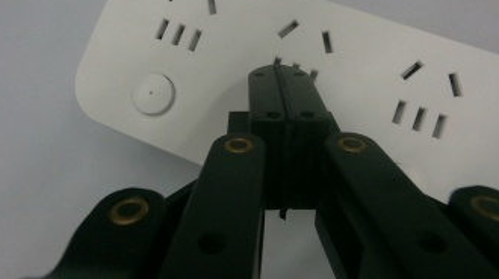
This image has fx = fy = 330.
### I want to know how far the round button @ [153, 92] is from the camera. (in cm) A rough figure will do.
Looks like 11 centimeters.

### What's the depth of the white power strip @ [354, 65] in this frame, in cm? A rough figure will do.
Close to 11 centimeters.

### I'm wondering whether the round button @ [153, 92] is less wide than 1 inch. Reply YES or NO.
YES

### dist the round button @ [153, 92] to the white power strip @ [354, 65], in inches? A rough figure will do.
That's roughly 3 inches.

